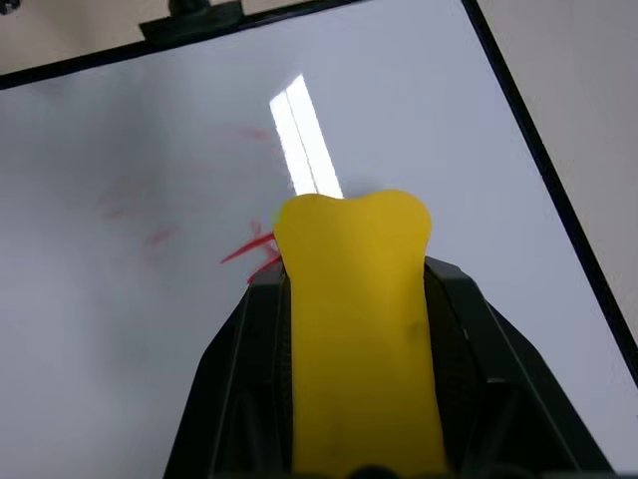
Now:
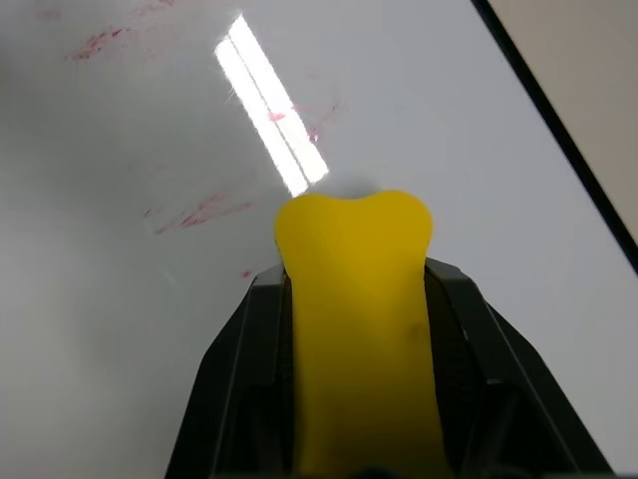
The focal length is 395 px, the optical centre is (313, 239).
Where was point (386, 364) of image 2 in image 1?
moved
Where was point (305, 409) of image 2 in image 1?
moved
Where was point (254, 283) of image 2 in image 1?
on the gripper
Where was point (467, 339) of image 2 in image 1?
on the gripper
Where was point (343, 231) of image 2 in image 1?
moved
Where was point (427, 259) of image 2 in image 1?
on the gripper
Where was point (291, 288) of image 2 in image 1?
on the gripper
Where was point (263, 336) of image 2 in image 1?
on the gripper
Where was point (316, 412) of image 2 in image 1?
moved
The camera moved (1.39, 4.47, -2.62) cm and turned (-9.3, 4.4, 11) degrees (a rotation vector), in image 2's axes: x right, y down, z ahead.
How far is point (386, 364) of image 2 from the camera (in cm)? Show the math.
Match in image 1: it moved, so can't triangulate
Estimated depth: about 7.6 cm
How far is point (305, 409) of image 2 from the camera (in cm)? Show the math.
Match in image 1: it moved, so can't triangulate
Estimated depth: about 7.2 cm
